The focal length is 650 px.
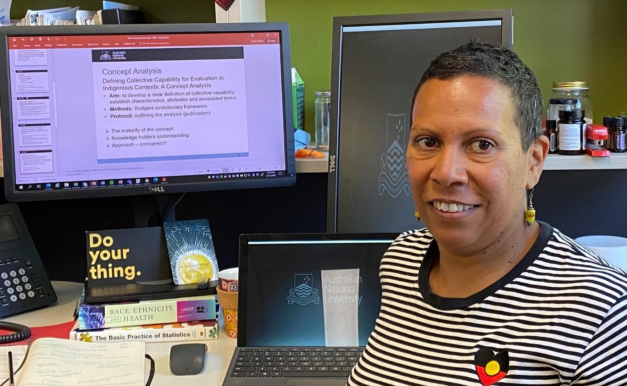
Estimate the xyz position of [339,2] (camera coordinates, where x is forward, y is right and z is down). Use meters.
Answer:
(1.75, 0.07, -0.52)

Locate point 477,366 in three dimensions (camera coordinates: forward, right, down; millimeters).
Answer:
(788, 200, 211)

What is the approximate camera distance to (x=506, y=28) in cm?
137

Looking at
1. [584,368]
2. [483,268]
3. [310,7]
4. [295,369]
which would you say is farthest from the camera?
[310,7]

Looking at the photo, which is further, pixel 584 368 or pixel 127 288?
pixel 127 288

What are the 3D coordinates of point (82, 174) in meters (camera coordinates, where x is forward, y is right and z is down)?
(1.45, -0.52, -0.04)

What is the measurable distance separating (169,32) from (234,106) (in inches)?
8.5

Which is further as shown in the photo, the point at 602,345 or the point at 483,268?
the point at 483,268

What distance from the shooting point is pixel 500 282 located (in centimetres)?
81

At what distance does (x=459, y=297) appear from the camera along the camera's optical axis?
0.86 m

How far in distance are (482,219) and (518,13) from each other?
1.07m

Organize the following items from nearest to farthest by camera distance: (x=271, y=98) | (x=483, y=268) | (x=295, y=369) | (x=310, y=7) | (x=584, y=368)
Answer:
(x=584, y=368) < (x=483, y=268) < (x=295, y=369) < (x=271, y=98) < (x=310, y=7)

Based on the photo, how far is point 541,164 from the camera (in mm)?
843

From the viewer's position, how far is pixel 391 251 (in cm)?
106

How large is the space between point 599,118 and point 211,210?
1081 millimetres

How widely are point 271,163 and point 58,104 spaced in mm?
489

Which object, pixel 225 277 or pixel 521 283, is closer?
pixel 521 283

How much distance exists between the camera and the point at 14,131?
1.43 metres

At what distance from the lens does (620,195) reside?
1.72m

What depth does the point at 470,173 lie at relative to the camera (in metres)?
0.79

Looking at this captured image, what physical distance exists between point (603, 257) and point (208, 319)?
89cm

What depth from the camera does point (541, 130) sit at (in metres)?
0.84

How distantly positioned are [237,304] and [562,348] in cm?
79
